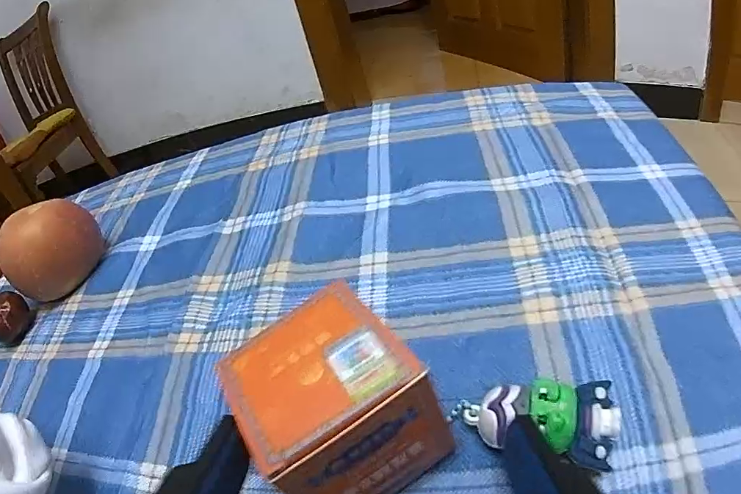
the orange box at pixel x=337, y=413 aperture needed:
4.5 cm.
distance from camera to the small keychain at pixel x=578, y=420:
12.2 cm.
